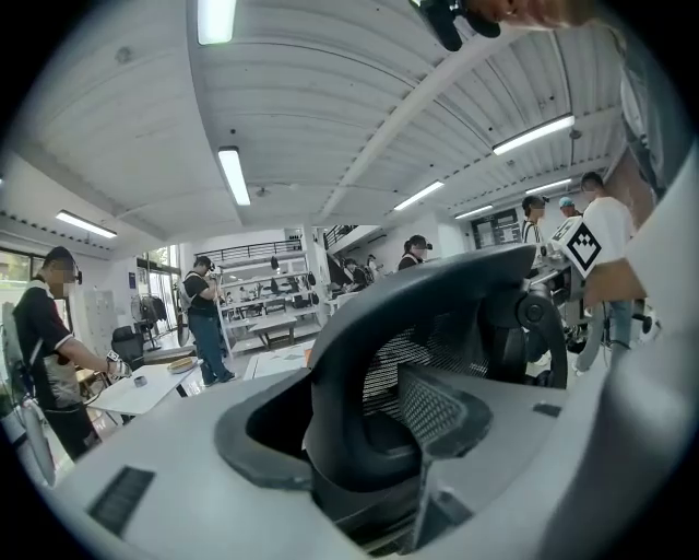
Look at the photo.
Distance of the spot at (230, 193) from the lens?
2.03 meters
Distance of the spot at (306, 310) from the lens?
3.57 meters
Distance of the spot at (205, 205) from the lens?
2.21 meters
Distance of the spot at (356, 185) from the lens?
2.88 meters
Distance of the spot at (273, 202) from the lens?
2.94 meters
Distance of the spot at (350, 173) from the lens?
2.37 meters
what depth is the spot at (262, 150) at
1.57 meters
